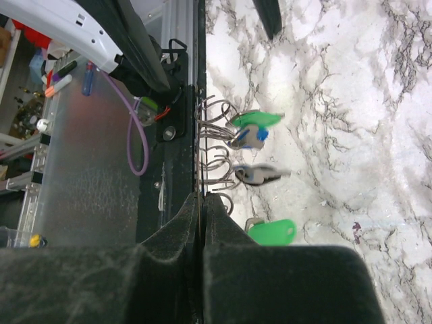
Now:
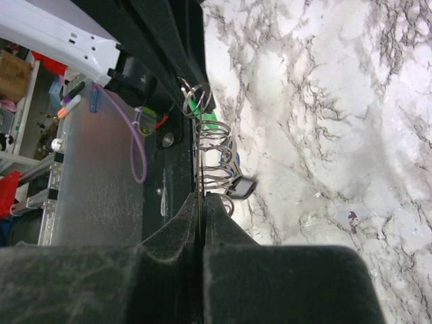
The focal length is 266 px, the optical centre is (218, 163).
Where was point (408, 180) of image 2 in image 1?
[413, 197]
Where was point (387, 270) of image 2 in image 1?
[387, 281]
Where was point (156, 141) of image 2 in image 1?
[156, 133]
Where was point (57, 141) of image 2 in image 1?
[43, 121]
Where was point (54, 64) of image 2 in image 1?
[37, 36]
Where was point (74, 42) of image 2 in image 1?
[81, 24]
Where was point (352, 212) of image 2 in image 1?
[356, 223]
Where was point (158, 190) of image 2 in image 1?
[156, 184]
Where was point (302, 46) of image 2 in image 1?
[316, 53]
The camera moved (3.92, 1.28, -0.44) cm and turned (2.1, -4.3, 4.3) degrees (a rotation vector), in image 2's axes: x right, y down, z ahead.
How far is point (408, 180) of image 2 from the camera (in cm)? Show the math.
Match in image 1: (413, 197)
Lens distortion: small
With the camera's turn undone = (413, 197) rotated by (-2.1, 4.3, -4.3) degrees = (449, 193)
Shift in x = 449 − 408 = 41 px
Pixels from centre = 449 − 218 = 231 px
Depth = (focal length × move right − pixels from centre × move ahead) / shift = (266 × 3.92 − 231 × (-0.44)) / 41 = (1042.72 − (-101.64)) / 41 = 1144.36 / 41 = 27.9 cm
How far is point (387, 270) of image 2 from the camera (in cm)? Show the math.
Match in image 1: (387, 281)
Lens distortion: small
With the camera's turn undone = (387, 281) rotated by (-2.1, 4.3, -4.3) degrees = (429, 285)
Shift in x = 429 − 387 = 42 px
Pixels from centre = 429 − 218 = 211 px
Depth = (focal length × move right − pixels from centre × move ahead) / shift = (266 × 3.92 − 211 × (-0.44)) / 42 = (1042.72 − (-92.84)) / 42 = 1135.56 / 42 = 27.0 cm
